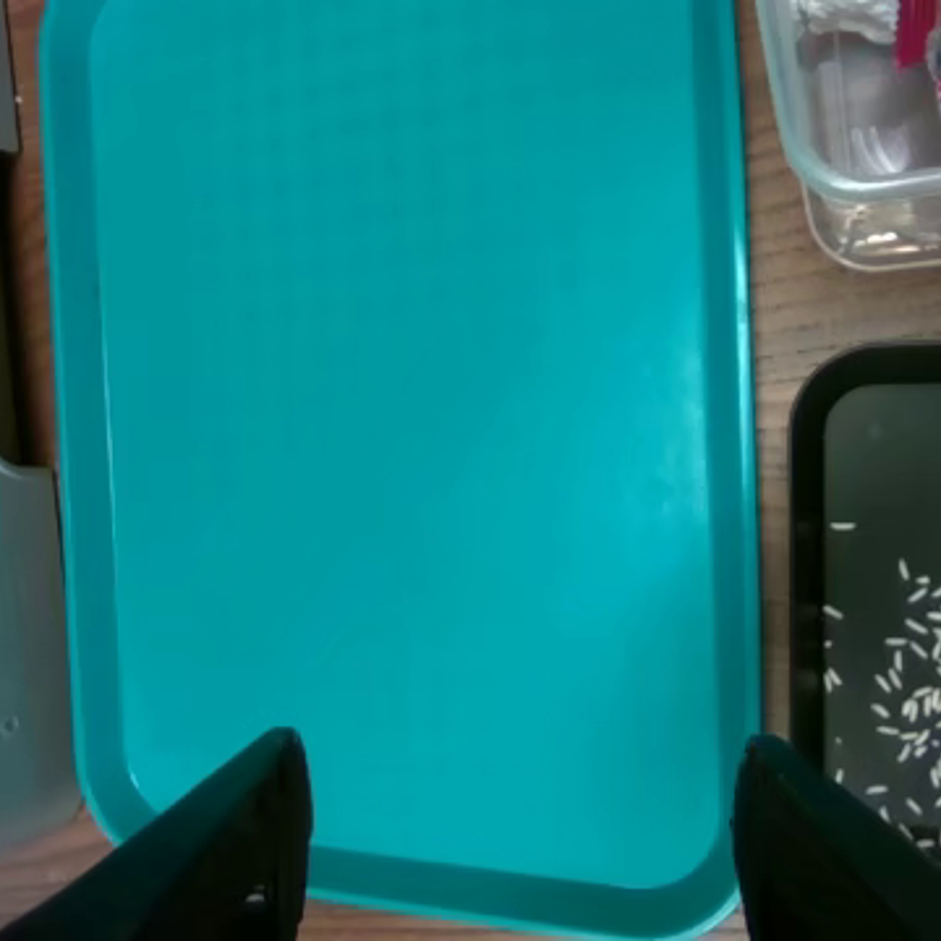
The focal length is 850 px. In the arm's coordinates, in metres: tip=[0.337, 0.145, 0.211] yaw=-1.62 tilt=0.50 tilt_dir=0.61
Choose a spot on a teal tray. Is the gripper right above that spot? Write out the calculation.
Teal tray: pixel (401, 205)
Where the gripper would land: (714, 542)
Offset right in the picture ≈ -0.123 m
Offset up in the picture ≈ 0.128 m
Picture right, in the arm's axes = (cos(yaw), sin(yaw)) = (cos(-1.62), sin(-1.62)) = (-0.049, -0.999)
Picture up, in the arm's axes = (-sin(yaw), cos(yaw)) = (0.999, -0.049)
Move = offset right × picture right + offset up × picture up = -0.123 × (-0.049, -0.999) + 0.128 × (0.999, -0.049) = (0.134, 0.117) m
New position = tip + move = (0.337, 0.145) + (0.134, 0.117) = (0.471, 0.262) m
Length of the move = √(0.134² + 0.117²) = 0.178 m
Lined up (within 0.02 m)? 0.178 ≥ 0.02, so no
